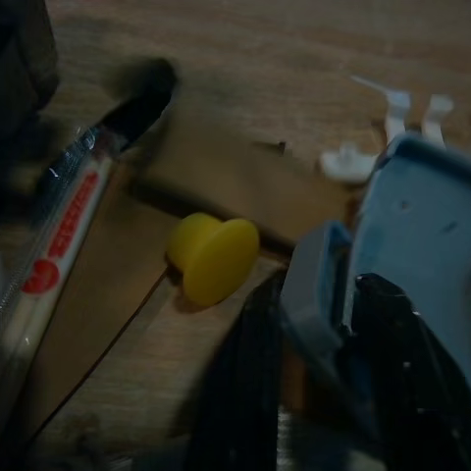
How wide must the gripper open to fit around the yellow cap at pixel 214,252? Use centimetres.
2.7 cm
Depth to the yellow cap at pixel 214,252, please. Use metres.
0.118 m
